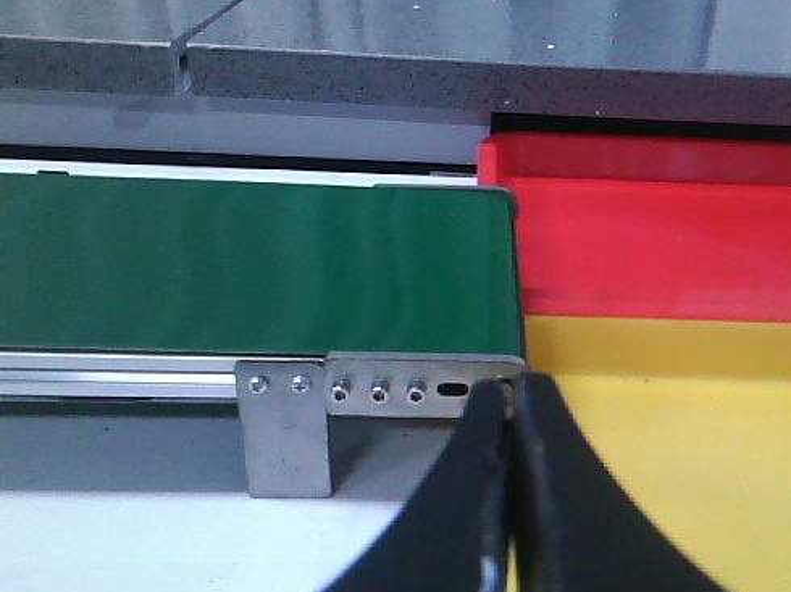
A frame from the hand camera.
Input: how much left or right till im lined up with the green conveyor belt
[mm] Format: JSON Count right as positive.
Output: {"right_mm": -180}
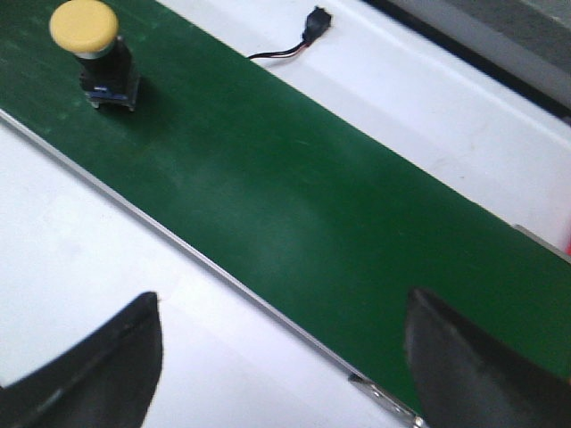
Input: how much left or right till im lined up with the long green belt
[mm] Format: JSON Use signs: + is right.
Output: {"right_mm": 14}
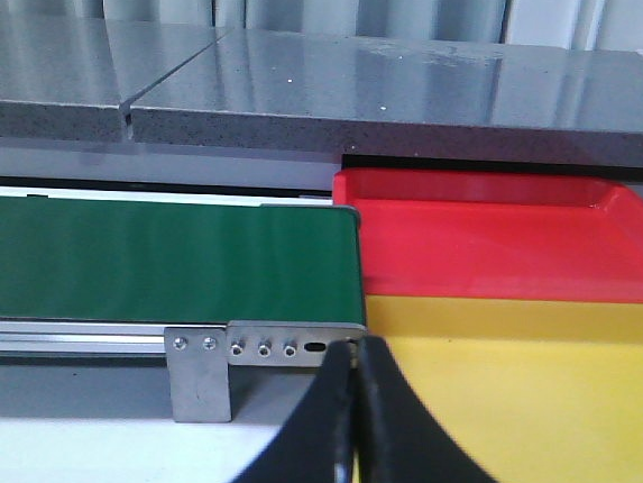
Input: how much left or right till im lined up with the yellow tray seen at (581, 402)
[mm] Format: JSON Positive means right.
Output: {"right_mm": 141}
